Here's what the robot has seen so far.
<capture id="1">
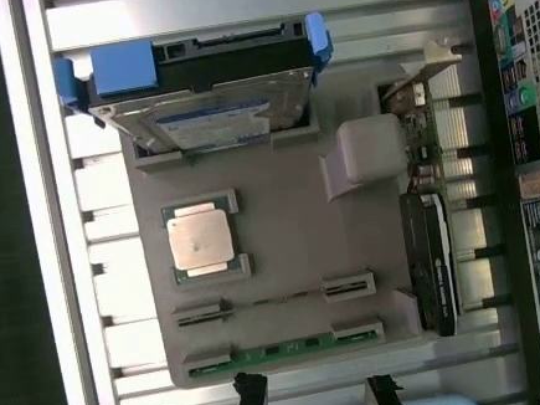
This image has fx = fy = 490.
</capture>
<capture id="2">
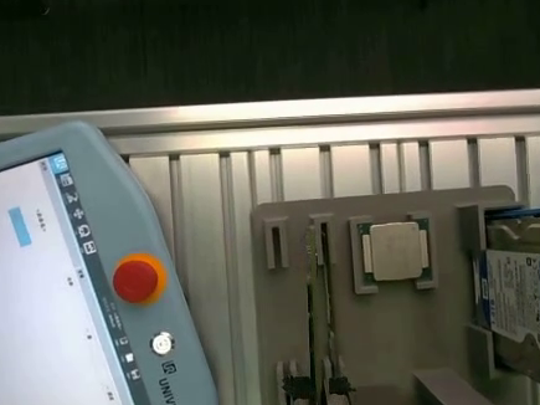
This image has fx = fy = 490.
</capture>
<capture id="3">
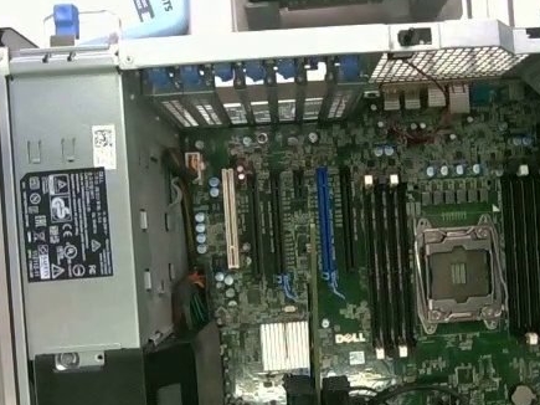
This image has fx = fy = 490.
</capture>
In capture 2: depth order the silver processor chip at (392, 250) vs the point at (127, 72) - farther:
the point at (127, 72)
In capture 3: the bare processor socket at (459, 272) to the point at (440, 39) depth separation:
5 inches
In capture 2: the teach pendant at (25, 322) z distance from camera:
14 inches
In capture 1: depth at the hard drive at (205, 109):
10 inches
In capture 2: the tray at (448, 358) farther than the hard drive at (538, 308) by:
4 inches
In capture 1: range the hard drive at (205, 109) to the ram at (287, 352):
7 inches
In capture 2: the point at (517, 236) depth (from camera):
12 inches
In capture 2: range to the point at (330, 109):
16 inches
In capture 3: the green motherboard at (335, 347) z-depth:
17 inches
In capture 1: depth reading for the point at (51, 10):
15 inches
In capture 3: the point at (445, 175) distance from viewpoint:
17 inches
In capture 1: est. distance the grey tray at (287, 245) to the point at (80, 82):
8 inches
